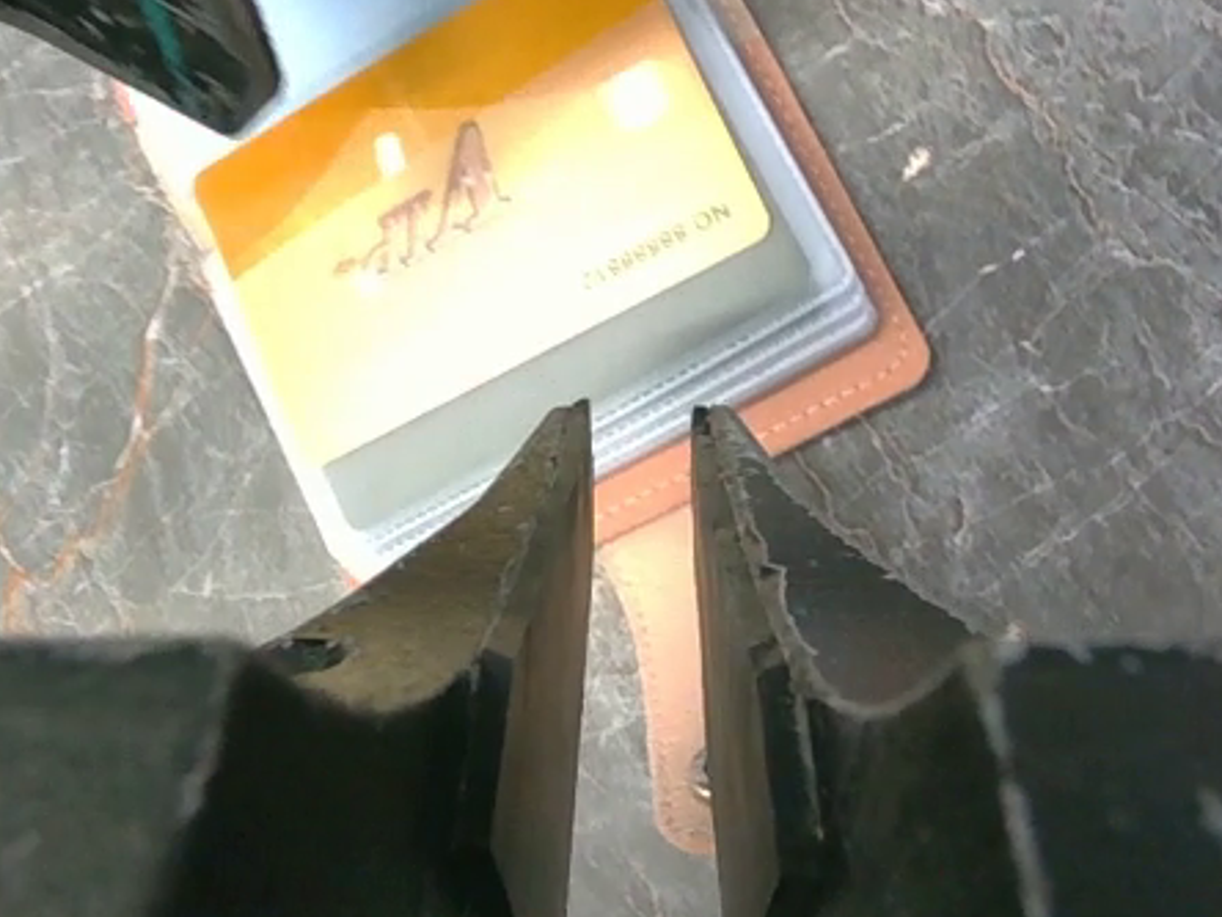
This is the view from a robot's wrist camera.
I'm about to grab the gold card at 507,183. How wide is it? 54 mm or so.
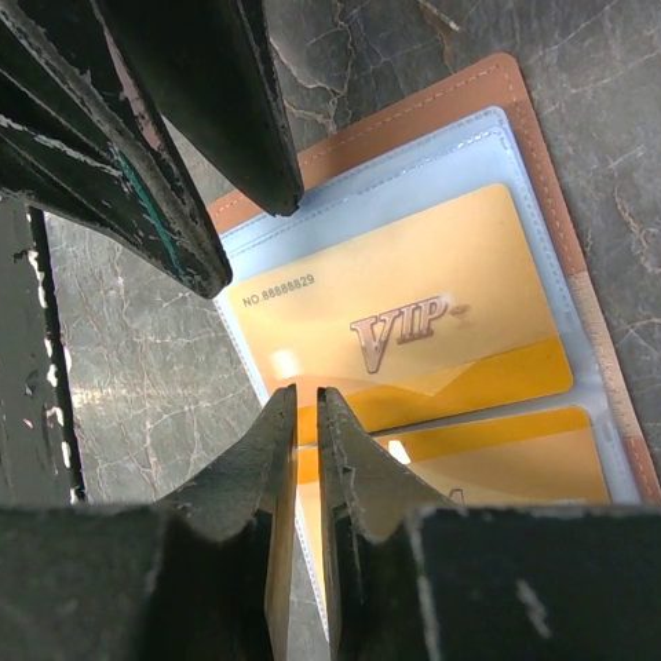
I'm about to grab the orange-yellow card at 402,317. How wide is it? 53 mm or so.
